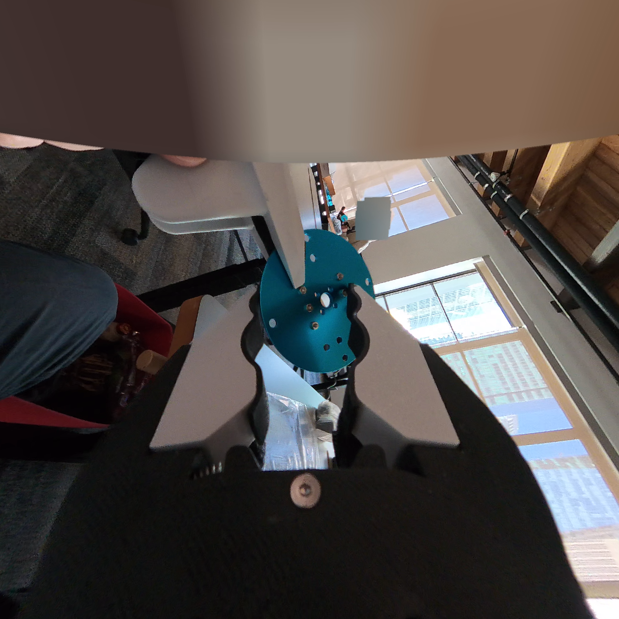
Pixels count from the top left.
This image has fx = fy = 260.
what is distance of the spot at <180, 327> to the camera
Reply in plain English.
Around 12.8 in.

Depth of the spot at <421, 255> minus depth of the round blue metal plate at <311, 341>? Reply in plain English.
163.2 in more distance.

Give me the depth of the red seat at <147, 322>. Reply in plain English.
34.1 in.

